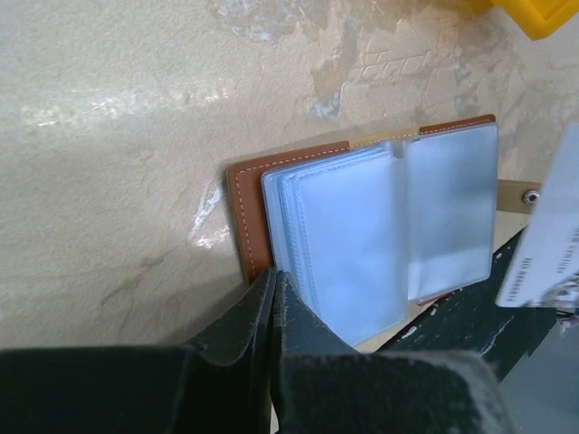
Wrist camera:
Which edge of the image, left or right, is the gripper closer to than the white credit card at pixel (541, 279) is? Left.
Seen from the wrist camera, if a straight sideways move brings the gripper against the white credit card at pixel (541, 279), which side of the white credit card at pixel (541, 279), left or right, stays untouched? Right.
